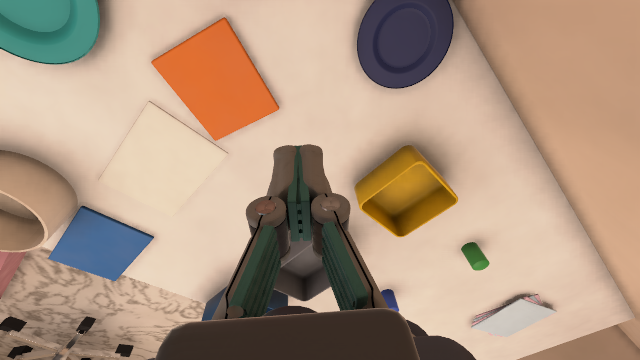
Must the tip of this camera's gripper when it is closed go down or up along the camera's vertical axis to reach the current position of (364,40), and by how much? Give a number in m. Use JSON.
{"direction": "up", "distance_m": 0.123}

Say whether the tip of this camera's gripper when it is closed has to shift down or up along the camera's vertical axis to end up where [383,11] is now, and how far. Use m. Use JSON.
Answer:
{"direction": "up", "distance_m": 0.141}

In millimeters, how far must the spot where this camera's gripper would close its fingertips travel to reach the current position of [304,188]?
26

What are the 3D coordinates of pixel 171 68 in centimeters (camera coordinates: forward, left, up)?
(24.3, 13.4, 10.0)

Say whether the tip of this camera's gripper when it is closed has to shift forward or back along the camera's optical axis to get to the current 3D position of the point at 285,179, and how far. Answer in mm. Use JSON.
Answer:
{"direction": "back", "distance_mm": 21}

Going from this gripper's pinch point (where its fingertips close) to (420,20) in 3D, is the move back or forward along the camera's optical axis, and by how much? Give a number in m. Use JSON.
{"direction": "forward", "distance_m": 0.099}

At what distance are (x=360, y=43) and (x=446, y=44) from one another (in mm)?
79

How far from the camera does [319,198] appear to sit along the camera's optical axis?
0.343ft

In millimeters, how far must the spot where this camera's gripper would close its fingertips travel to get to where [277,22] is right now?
168

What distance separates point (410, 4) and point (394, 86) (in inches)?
2.66

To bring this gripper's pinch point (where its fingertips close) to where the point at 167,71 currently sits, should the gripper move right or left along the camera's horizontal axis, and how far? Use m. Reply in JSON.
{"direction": "left", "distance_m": 0.128}

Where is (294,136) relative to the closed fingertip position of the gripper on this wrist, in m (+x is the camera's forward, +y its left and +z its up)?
(0.163, 0.018, 0.048)

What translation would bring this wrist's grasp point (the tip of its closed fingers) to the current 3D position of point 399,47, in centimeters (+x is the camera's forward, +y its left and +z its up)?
(11.1, -8.3, 12.1)

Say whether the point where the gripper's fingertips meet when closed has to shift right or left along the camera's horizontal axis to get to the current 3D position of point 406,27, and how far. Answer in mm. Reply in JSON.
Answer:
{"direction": "right", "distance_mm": 86}

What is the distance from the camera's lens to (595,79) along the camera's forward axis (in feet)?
0.498

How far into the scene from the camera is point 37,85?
24.8cm

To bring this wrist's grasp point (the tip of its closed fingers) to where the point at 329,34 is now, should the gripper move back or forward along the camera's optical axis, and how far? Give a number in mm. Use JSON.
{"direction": "forward", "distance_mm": 105}

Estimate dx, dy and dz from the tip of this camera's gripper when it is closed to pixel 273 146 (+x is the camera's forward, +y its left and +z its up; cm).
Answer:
(16.8, 4.2, 3.7)

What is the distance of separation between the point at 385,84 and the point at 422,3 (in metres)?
0.070

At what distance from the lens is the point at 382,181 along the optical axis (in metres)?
0.305
